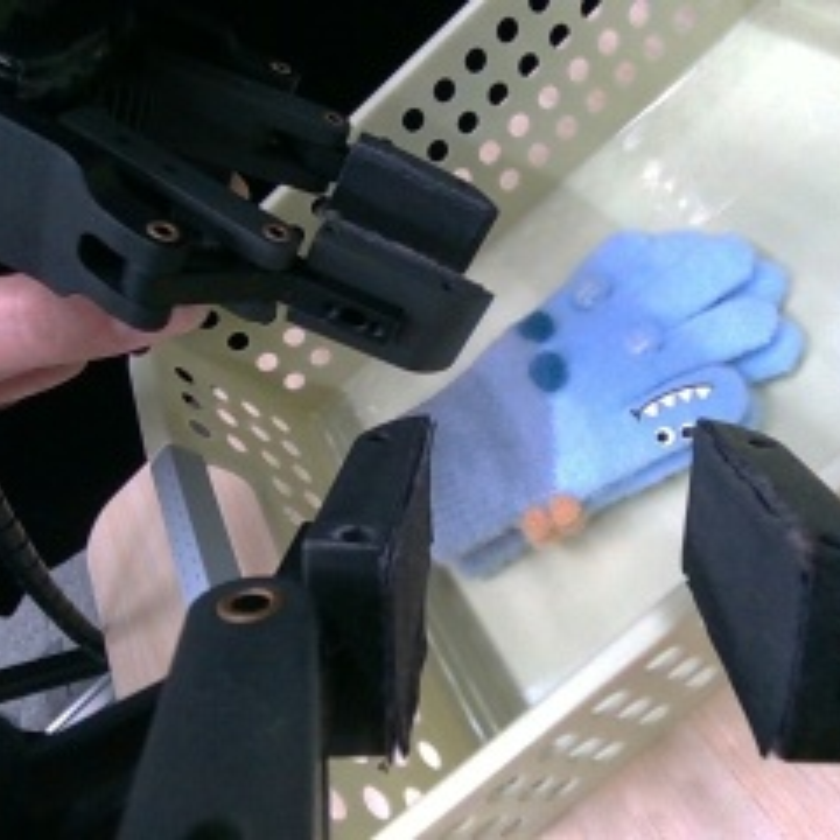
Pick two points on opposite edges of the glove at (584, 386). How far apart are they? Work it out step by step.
Real size ≈ 7.0 cm
Edge pixels: (526, 321), (665, 478)
Size in pixels = √((665 − 526)² + (478 − 321)²) = 210 px
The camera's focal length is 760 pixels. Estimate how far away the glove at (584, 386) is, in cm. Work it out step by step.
Distance = focal length × real size / size in pixels = 760 × 7.0 / 210 = 25.3 cm
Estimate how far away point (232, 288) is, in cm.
14.8
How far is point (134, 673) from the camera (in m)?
0.325
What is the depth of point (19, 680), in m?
1.123
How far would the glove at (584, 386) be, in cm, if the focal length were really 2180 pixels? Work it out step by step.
Distance = focal length × real size / size in pixels = 2180 × 7.0 / 210 = 72.7 cm
